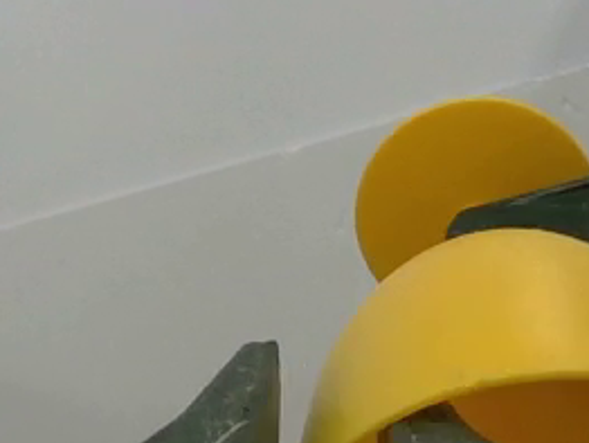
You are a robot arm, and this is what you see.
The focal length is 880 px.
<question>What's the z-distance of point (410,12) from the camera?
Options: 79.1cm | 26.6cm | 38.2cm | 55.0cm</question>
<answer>55.0cm</answer>
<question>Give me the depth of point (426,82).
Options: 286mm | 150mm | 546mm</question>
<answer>546mm</answer>
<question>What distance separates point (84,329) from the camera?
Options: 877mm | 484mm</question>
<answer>484mm</answer>
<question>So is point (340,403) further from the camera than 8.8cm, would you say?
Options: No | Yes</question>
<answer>Yes</answer>
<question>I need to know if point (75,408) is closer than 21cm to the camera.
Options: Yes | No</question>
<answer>No</answer>
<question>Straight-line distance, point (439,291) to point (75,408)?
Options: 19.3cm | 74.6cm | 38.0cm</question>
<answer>38.0cm</answer>
